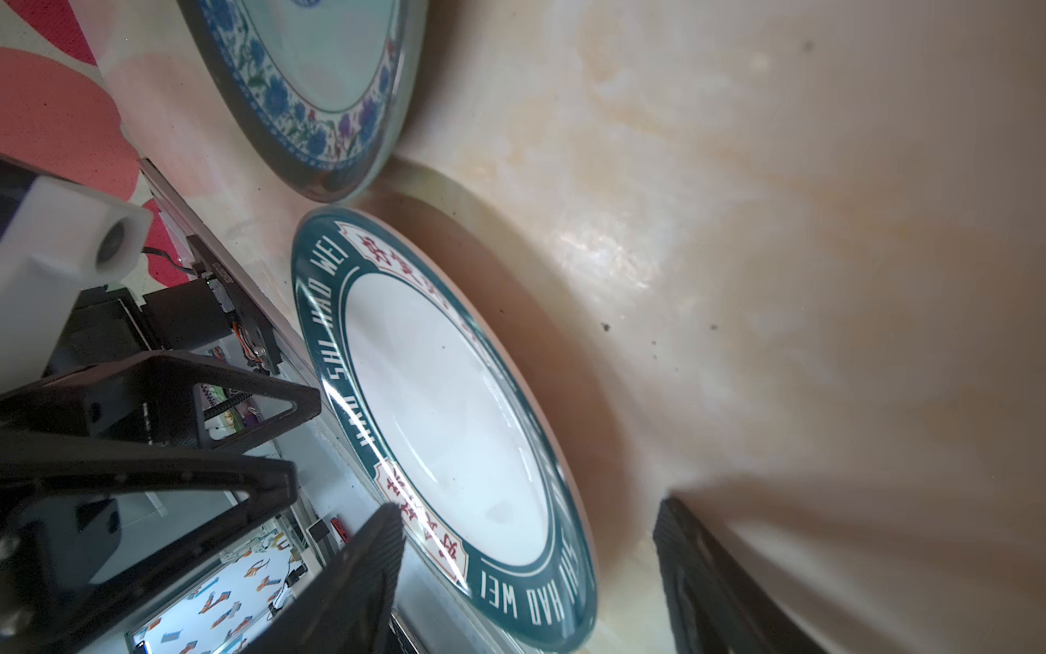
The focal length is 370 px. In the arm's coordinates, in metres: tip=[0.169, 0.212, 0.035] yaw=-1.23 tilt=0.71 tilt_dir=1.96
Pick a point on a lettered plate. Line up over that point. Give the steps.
Lettered plate: pixel (444, 425)
Going straight down, the gripper lands at: (554, 485)
Gap right in the picture ≈ -0.063 m
Gap up in the picture ≈ -0.024 m (measured in the arm's xy plane; from this camera angle, the point appears above the landing spot)
Picture right, in the arm's axes = (cos(yaw), sin(yaw)) = (cos(-1.23), sin(-1.23)) = (0.334, -0.942)
Picture up, in the arm's axes = (-sin(yaw), cos(yaw)) = (0.942, 0.334)
Move = gap right × picture right + gap up × picture up = -0.063 × (0.334, -0.942) + (-0.024) × (0.942, 0.334) = (-0.044, 0.051) m
Goal = tip + move = (0.169, 0.212) + (-0.044, 0.051) = (0.125, 0.263) m
Length of the move = √((-0.044)² + 0.051²) = 0.067 m
Lined up already (within 0.02 m)? 0.067 ≥ 0.02, so no
